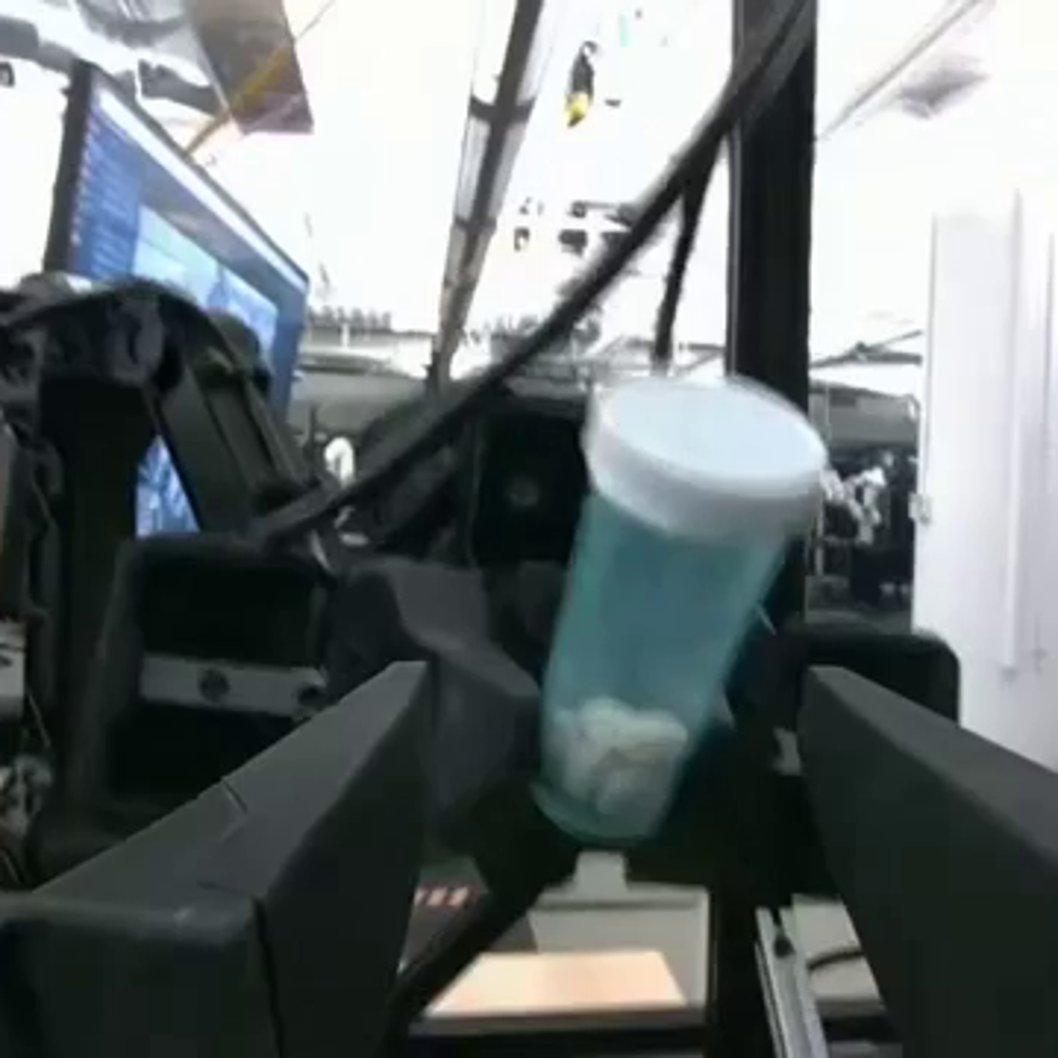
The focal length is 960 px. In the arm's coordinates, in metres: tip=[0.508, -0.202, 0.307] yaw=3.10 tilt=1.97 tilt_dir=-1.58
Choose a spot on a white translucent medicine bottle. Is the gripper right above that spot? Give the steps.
White translucent medicine bottle: pixel (706, 454)
Where the gripper would land: (622, 703)
Gap right in the image ≈ 0.006 m
Gap up in the image ≈ -0.009 m (measured in the arm's xy plane; from this camera angle, the point appears above the landing spot)
Image right, in the arm's axes = (cos(yaw), sin(yaw)) = (cos(3.10), sin(3.10)) = (-0.999, 0.042)
Image up, in the arm's axes = (-sin(yaw), cos(yaw)) = (-0.042, -0.999)
Move = gap right × image right + gap up × image up = 0.006 × (-0.999, 0.042) + (-0.009) × (-0.042, -0.999) = (-0.006, 0.009) m
New position = tip + move = (0.508, -0.202) + (-0.006, 0.009) = (0.502, -0.193) m
Length of the move = √((-0.006)² + 0.009²) = 0.011 m
Lined up (within 0.02 m)? 0.011 < 0.02, so yes
